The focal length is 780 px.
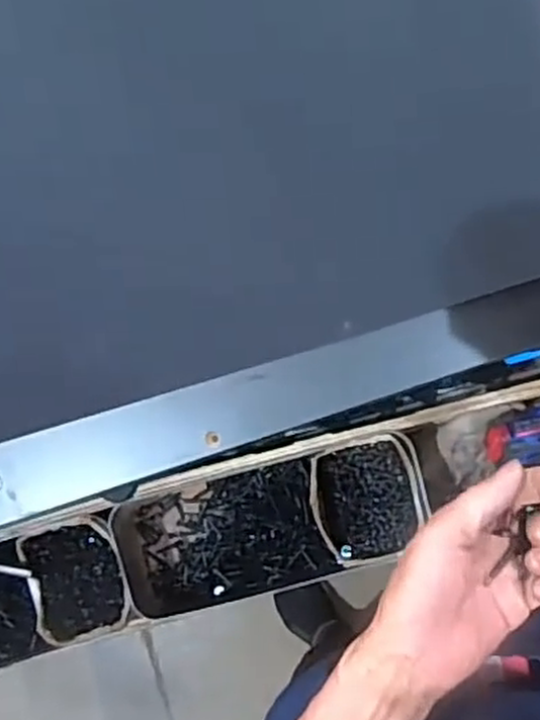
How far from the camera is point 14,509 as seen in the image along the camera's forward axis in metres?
0.533

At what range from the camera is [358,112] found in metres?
0.716

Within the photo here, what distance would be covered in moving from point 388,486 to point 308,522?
9.0 cm

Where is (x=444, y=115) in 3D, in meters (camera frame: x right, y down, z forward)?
(0.158, -0.211, 0.721)

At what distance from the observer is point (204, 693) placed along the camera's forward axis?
1423mm

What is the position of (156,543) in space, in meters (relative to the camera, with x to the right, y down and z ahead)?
(-0.122, 0.206, 0.847)

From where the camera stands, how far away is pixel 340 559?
76.6 centimetres

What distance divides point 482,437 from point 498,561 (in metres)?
0.388

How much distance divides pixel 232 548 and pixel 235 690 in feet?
2.591

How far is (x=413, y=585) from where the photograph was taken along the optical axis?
0.411 meters

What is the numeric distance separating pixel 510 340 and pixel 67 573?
20.76 inches

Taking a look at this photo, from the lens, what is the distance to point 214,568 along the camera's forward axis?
0.824 metres

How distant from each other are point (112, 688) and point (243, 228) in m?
0.984

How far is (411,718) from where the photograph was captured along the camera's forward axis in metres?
0.415

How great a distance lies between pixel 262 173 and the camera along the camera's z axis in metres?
0.713

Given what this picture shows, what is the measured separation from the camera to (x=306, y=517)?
792 mm

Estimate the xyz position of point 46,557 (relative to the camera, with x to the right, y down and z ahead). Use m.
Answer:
(-0.227, 0.207, 0.800)

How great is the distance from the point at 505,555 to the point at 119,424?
0.858ft
